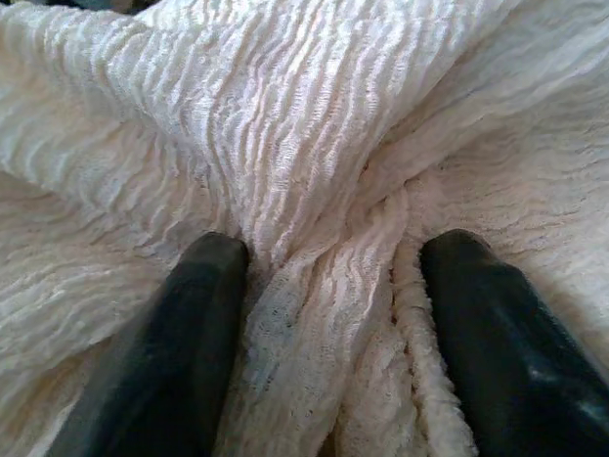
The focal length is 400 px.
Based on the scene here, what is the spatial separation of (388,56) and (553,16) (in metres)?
0.040

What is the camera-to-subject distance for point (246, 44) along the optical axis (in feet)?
0.260

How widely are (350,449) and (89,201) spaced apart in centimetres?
7.4

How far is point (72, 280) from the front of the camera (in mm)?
81

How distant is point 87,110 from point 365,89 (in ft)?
0.199

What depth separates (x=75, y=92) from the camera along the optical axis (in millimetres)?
85

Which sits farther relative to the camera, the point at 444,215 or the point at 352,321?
the point at 444,215

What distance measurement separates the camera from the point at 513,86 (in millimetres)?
86

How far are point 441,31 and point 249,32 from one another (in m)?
0.037

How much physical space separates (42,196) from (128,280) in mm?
26

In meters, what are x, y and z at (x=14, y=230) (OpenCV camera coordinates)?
(-0.061, 0.000, 0.082)

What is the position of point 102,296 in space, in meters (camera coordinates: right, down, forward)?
(-0.042, 0.014, 0.082)

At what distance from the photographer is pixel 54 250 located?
86mm

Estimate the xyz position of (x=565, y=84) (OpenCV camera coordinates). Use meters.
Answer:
(0.058, -0.032, 0.087)

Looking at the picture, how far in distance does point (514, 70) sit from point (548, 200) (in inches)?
1.23

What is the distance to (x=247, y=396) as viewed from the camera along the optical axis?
7.5 cm

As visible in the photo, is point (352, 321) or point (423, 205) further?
point (423, 205)

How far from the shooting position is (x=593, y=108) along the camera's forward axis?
89 mm

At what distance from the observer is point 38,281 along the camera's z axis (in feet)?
0.258

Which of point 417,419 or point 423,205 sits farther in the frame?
point 423,205

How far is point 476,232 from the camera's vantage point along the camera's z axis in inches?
3.84
